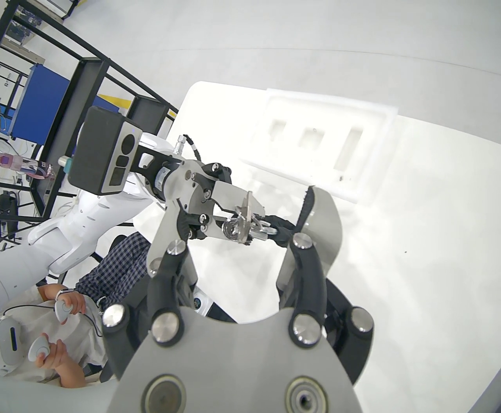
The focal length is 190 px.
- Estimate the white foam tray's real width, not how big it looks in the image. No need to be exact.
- 21cm
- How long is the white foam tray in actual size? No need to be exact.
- 30cm
